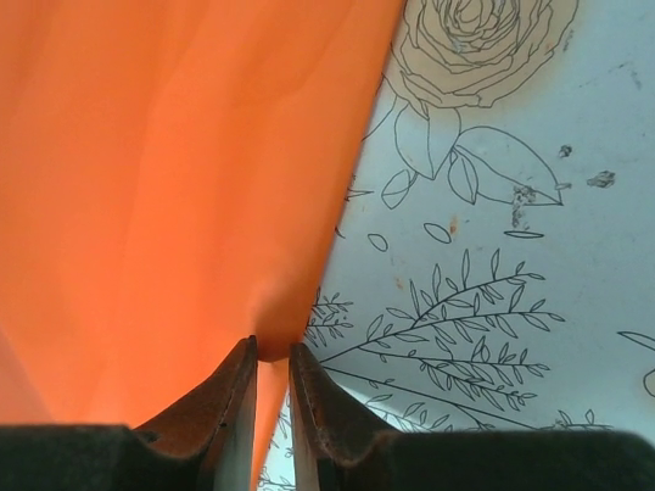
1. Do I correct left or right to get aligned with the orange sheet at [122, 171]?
left
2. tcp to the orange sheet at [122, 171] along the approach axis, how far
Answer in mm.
59mm
